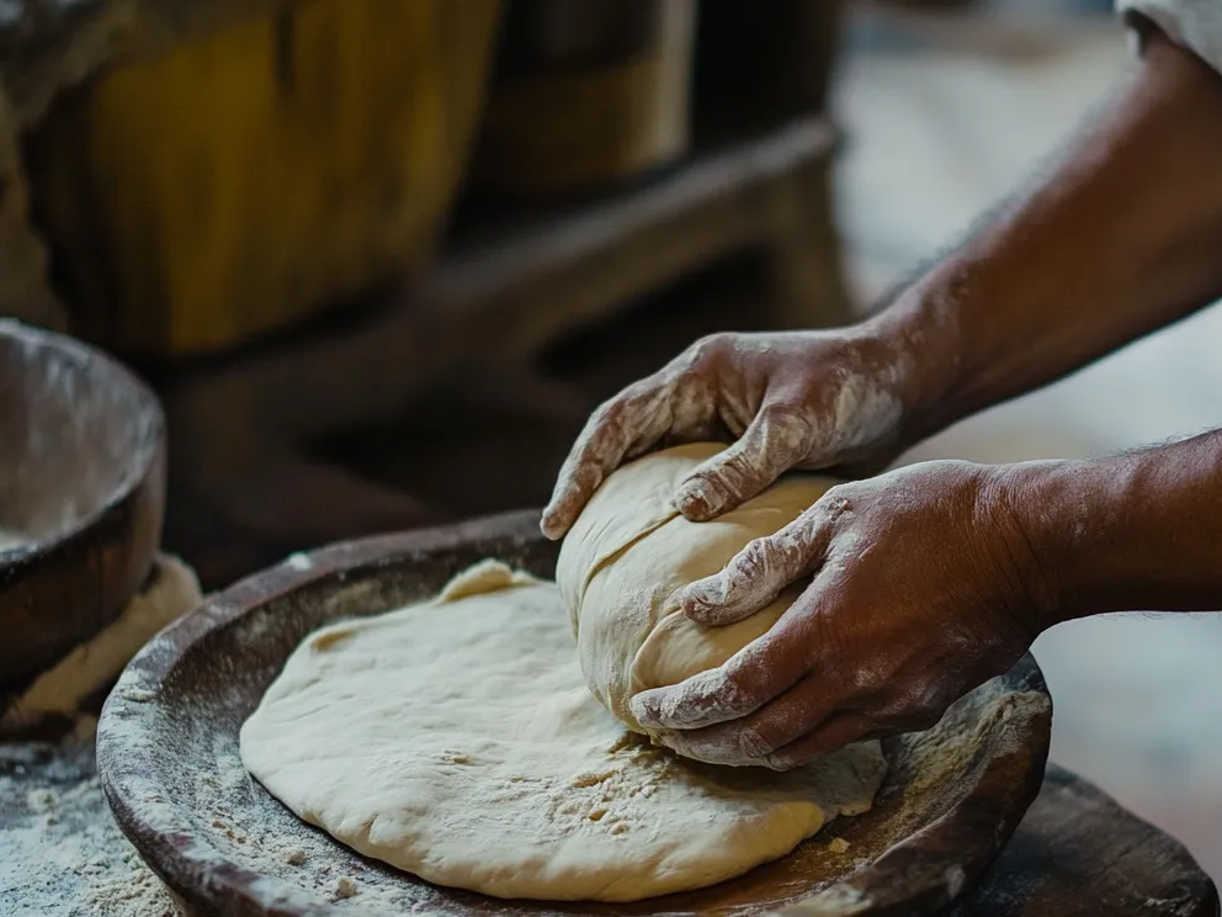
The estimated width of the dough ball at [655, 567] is 5 inches.
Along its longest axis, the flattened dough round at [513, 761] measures 10 inches.
